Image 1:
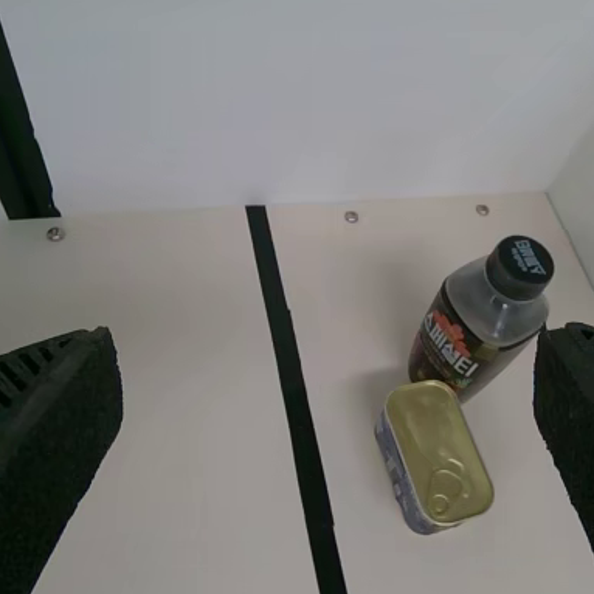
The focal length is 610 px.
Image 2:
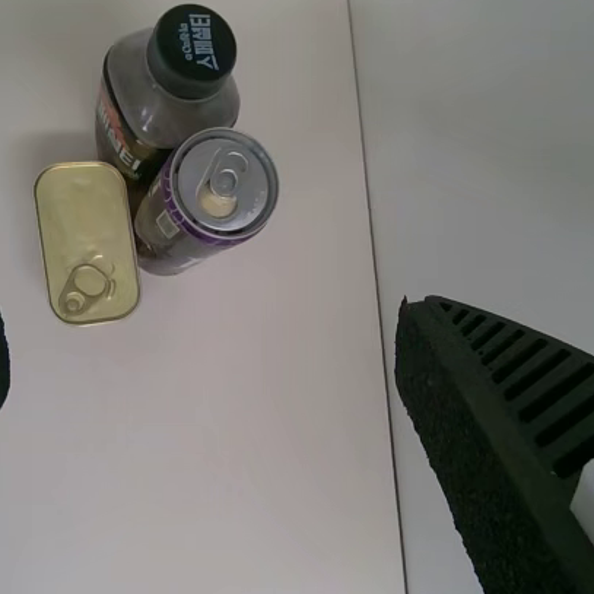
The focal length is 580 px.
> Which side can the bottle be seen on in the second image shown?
Left.
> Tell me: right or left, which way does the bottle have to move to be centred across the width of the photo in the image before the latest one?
Left.
